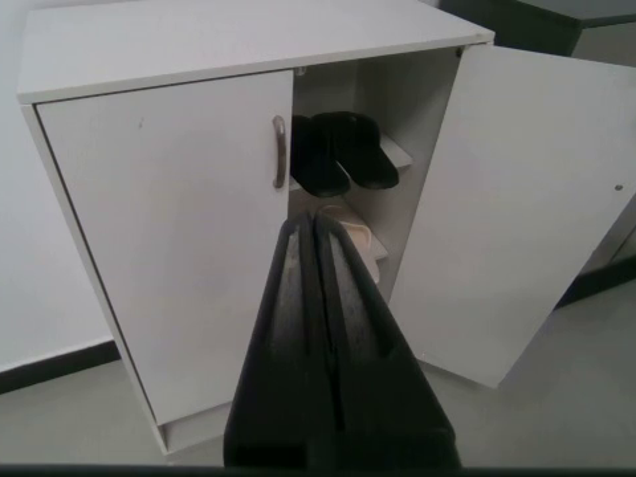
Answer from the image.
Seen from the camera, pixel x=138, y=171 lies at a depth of 44.0 centimetres.
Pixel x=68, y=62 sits 39.2 centimetres from the camera.
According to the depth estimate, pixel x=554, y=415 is 113.4 centimetres from the camera.
